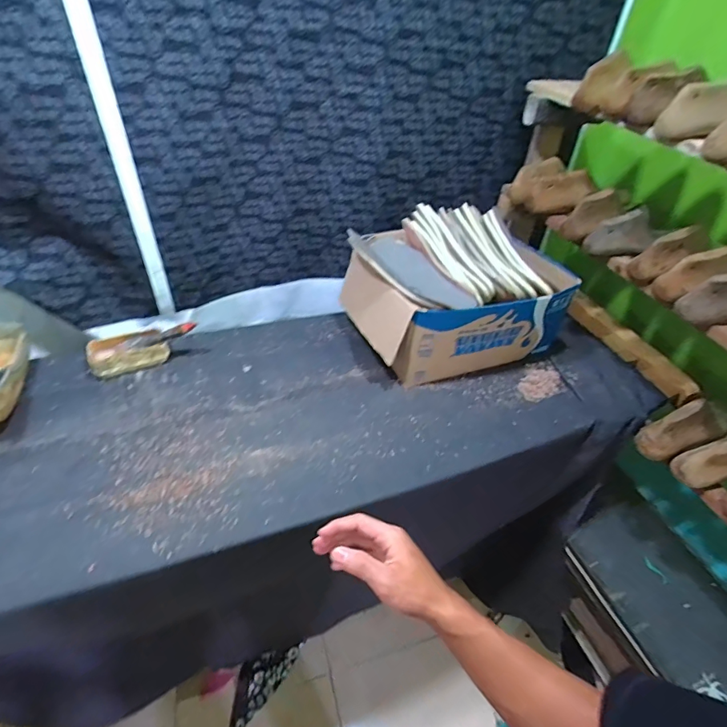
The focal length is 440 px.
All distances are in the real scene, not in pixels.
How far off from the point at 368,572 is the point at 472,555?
91.2cm

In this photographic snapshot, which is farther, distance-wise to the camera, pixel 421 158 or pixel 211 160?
pixel 421 158

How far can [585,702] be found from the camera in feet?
1.253

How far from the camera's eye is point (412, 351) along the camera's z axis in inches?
31.01

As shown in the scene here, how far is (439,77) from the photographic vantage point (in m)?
0.949

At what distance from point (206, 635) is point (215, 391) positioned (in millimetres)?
521

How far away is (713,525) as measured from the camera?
949mm

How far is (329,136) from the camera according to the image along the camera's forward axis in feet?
3.128

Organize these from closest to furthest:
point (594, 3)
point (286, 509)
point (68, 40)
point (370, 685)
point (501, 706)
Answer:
point (501, 706), point (286, 509), point (68, 40), point (594, 3), point (370, 685)

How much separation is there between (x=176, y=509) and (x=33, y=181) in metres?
0.630

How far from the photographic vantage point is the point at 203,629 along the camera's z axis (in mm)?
901

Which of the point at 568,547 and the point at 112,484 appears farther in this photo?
the point at 568,547

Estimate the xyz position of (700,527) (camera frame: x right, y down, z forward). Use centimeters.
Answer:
(73.2, 35.6, 95.7)

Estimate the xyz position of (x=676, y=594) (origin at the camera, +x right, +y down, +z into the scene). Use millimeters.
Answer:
(608, 449, 855)

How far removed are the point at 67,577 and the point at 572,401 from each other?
85.0 cm

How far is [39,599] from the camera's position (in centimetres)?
53.0

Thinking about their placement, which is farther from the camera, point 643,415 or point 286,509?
point 643,415

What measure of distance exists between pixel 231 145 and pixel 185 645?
3.341 ft

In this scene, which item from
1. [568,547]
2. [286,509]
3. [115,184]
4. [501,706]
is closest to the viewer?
[501,706]

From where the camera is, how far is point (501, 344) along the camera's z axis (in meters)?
0.844

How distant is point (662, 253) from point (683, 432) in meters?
0.315

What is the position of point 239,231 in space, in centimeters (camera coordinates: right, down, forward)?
(-28.4, -30.3, 100.9)

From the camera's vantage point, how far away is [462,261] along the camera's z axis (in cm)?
83.2
